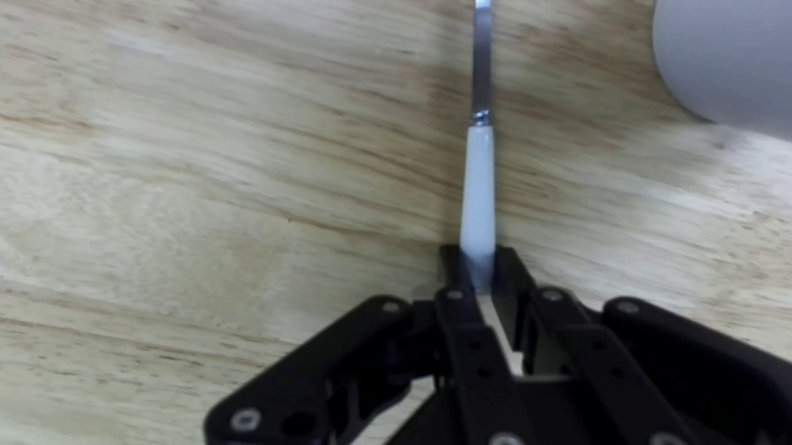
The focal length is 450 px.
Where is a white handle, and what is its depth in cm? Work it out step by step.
Pixel: (477, 237)
Opposite edges: (462, 209), (494, 209)
Span in the image = 494 − 462 = 32 px
Physical span ≈ 1.1 cm
Depth = focal length × physical span / span in the image = 450 × 1.1 / 32 = 15.5 cm
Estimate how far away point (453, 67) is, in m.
0.148
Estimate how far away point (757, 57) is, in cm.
10.8
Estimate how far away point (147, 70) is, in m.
0.145
